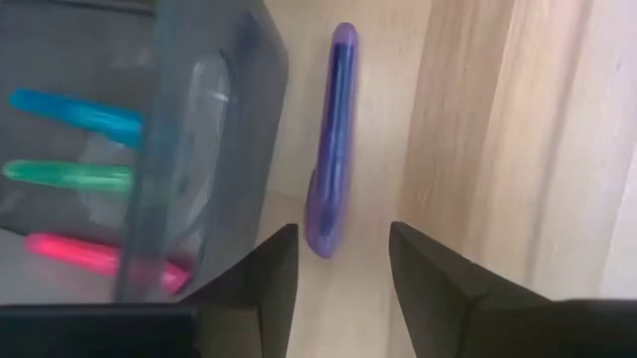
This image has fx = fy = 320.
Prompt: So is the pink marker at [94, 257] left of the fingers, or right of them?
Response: left

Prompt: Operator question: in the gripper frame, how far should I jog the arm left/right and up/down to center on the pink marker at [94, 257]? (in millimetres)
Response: 110 millimetres to the left and 26 millimetres down

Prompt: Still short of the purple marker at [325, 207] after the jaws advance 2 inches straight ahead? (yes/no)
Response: no

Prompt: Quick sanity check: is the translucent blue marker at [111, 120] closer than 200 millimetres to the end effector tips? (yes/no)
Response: yes

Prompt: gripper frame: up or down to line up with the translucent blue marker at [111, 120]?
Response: up

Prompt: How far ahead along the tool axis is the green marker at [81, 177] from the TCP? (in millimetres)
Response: 36 millimetres

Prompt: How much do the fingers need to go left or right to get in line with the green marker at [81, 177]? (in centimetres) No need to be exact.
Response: 11 centimetres to the left

